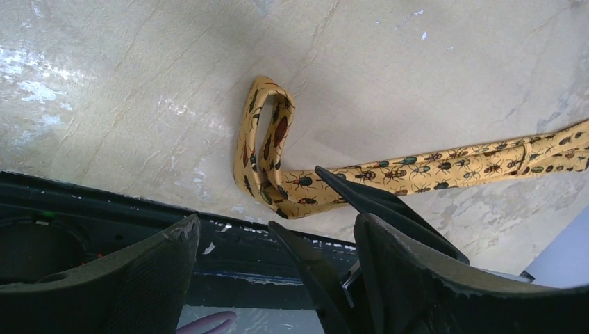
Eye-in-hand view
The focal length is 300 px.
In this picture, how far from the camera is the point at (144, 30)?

~18.9 cm

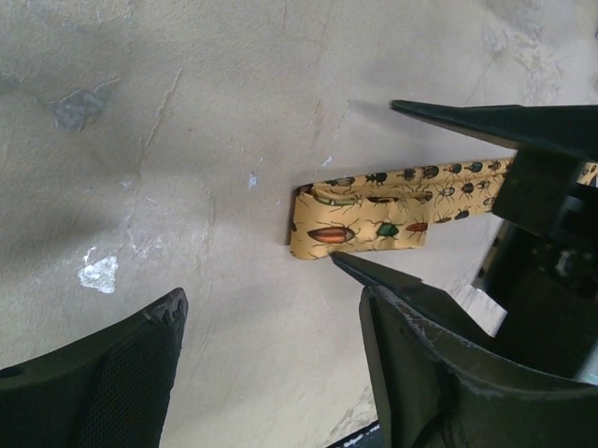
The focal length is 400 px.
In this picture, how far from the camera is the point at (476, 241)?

~41.8 cm

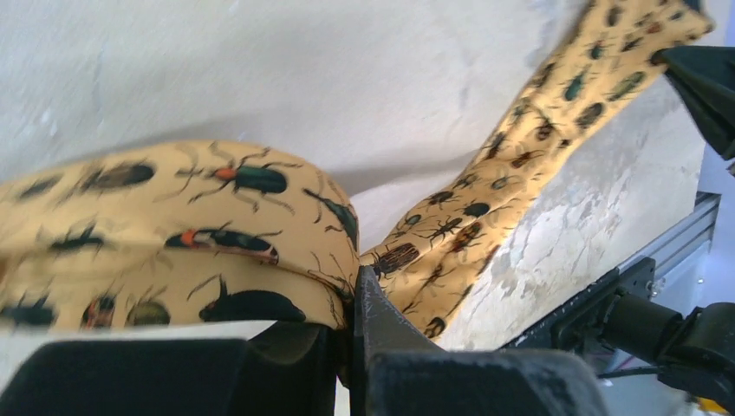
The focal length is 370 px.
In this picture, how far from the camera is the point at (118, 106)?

~15.3 cm

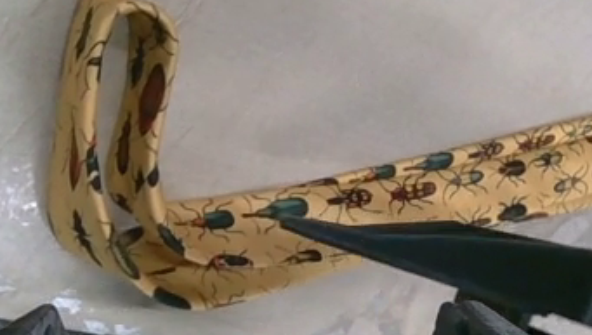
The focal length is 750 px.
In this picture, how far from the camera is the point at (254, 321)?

~35.9 cm

